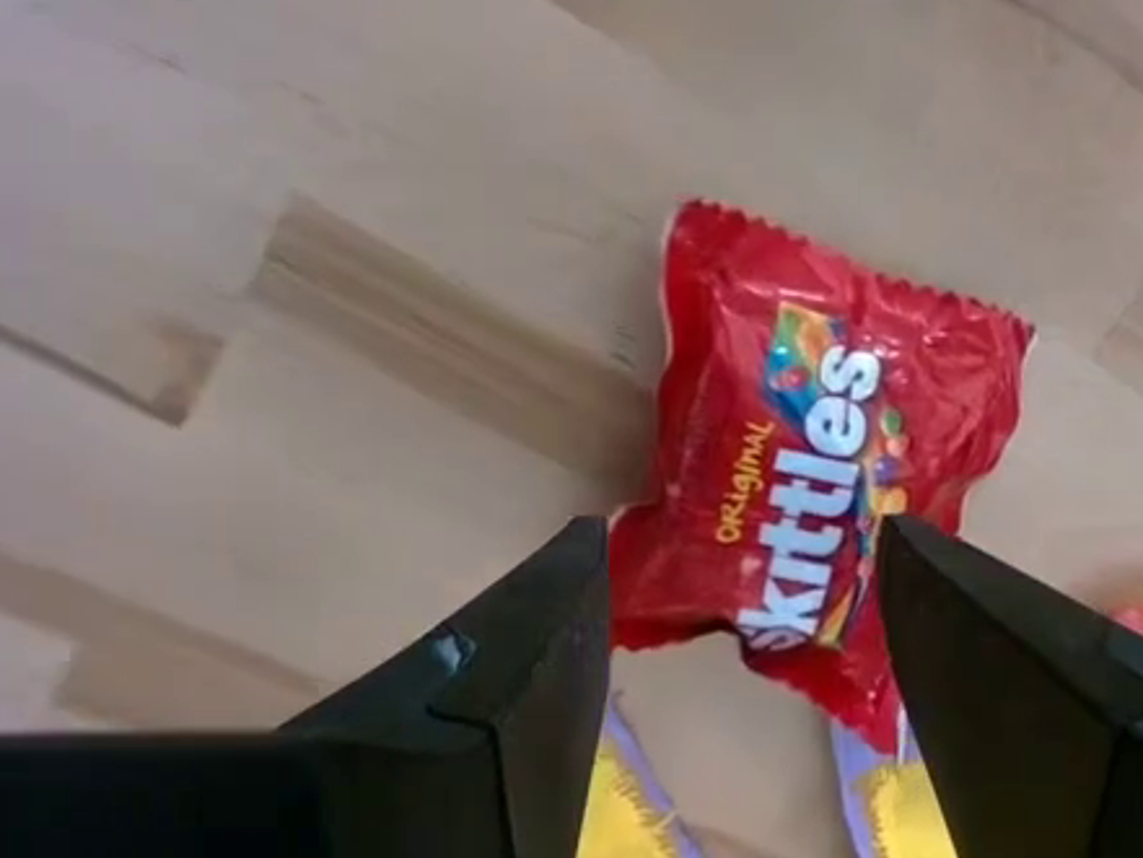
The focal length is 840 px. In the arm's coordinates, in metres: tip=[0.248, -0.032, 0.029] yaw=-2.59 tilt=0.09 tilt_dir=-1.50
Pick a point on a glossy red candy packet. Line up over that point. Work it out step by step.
Glossy red candy packet: at (809, 486)
Spot straight below the gripper: (753, 500)
Error right in the image ≈ 0.008 m
Error up in the image ≈ 0.002 m
Image right, in the arm's axes = (cos(yaw), sin(yaw)) = (cos(-2.59), sin(-2.59)) = (-0.852, -0.524)
Image up, in the arm's axes = (-sin(yaw), cos(yaw)) = (0.524, -0.852)
Move = error right * image right + error up * image up = 0.008 * (-0.852, -0.524) + 0.002 * (0.524, -0.852) = (-0.006, -0.006) m
New position = tip + move = (0.248, -0.032) + (-0.006, -0.006) = (0.242, -0.038) m
Distance to move = sqrt((-0.006)^2 + (-0.006)^2) = 0.008 m
Lined up already (within 0.02 m)? 0.008 < 0.02, so yes
